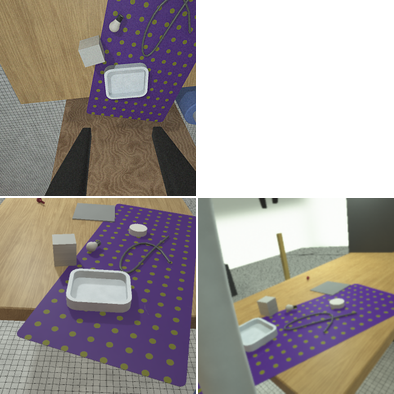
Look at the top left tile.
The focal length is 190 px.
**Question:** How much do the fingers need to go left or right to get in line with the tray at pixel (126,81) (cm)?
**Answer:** 3 centimeters right

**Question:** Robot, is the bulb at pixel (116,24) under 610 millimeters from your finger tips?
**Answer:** Yep

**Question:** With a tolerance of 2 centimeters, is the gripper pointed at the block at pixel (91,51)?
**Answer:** Nope

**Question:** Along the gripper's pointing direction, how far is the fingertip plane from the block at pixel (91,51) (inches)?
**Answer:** About 9 inches

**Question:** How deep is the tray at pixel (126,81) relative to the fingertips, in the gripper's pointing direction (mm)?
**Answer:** About 292 millimeters

